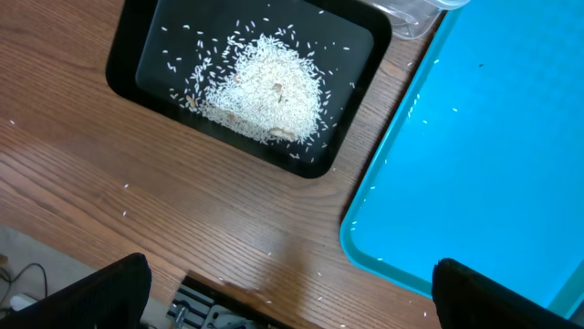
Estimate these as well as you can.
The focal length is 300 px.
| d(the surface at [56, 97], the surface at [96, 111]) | 5 cm |
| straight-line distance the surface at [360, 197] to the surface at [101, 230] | 35 cm |
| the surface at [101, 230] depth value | 40 cm |
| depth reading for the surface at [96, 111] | 37 cm |
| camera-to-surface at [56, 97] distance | 37 cm |
